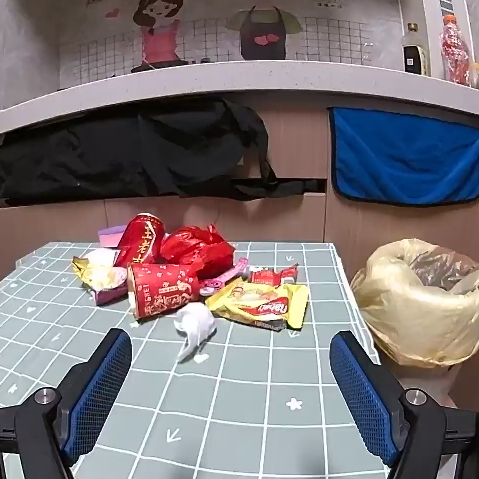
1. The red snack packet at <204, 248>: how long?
~10.0 cm
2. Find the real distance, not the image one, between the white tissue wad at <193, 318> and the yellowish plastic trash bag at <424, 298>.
~31.9 cm
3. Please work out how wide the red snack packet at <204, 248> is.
~6.1 cm
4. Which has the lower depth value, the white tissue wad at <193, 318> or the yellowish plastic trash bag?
the white tissue wad
